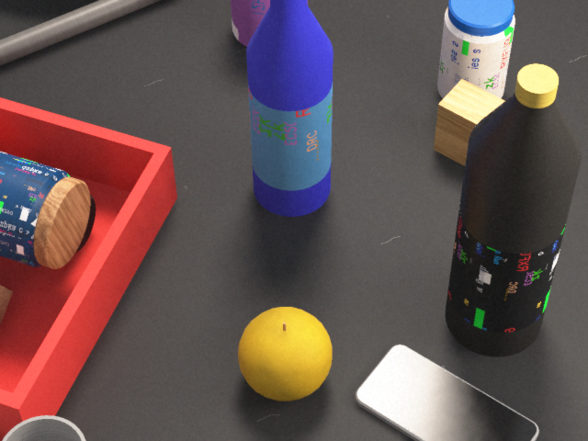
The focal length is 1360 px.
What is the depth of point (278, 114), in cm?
120.2
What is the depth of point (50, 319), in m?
1.241
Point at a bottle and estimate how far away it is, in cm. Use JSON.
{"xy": [512, 218], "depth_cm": 105.8}
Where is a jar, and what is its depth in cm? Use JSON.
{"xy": [476, 45], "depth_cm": 131.7}
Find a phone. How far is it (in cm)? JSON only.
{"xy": [436, 402], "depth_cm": 117.7}
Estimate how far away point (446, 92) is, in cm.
138.9
